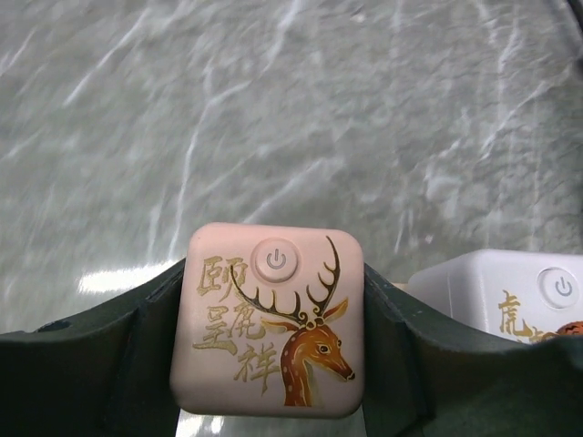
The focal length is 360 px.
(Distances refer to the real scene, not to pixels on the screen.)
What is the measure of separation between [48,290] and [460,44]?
11.80 inches

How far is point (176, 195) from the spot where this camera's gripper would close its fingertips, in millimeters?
87

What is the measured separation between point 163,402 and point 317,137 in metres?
0.166

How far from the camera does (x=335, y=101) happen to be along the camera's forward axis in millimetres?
227

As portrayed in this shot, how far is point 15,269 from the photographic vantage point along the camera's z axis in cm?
18.7

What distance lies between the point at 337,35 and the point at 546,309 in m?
0.204

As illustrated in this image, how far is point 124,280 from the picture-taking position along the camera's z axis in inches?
7.50

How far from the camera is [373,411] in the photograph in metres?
0.103

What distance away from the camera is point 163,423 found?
0.335 ft

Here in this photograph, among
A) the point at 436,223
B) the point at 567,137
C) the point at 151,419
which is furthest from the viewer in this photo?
the point at 567,137

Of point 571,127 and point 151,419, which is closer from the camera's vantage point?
point 151,419

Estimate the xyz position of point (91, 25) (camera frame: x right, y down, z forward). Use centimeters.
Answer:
(-12.6, -12.4, 22.4)

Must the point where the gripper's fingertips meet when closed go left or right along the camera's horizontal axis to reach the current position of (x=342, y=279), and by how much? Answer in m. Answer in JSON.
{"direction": "right", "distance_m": 0.022}

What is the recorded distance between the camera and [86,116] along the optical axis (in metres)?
0.210

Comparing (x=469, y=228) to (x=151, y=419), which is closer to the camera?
(x=151, y=419)

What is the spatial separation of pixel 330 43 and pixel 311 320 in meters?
0.199

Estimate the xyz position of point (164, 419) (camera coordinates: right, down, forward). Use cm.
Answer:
(-3.7, 5.8, 10.3)

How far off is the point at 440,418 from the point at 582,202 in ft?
0.767

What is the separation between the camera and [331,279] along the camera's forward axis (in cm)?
11.1

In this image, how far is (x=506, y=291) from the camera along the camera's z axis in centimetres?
11.3

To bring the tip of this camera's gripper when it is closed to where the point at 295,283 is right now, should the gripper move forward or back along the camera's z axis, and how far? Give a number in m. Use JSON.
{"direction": "back", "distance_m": 0.040}

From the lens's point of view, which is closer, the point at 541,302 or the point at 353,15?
the point at 541,302

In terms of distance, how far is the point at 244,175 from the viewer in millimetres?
210

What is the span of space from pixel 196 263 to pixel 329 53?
0.185m

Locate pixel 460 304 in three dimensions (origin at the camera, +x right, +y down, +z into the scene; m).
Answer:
(0.057, 0.028, 0.118)

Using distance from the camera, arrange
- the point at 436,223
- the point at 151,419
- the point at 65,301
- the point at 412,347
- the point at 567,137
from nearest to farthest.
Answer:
the point at 412,347, the point at 151,419, the point at 65,301, the point at 436,223, the point at 567,137

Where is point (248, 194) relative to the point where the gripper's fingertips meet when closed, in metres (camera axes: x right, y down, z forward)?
(-0.018, -0.033, 0.058)
